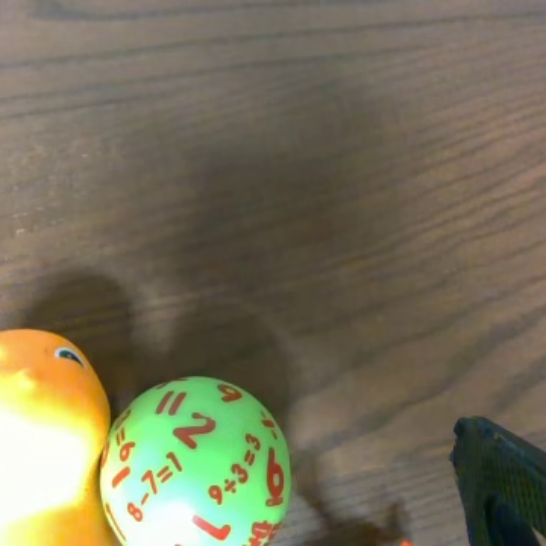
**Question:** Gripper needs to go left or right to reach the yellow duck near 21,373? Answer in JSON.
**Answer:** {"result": "left"}

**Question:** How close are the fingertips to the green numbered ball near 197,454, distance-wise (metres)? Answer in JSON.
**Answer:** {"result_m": 0.057}

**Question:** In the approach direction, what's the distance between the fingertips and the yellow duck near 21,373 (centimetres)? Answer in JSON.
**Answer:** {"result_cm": 5.6}

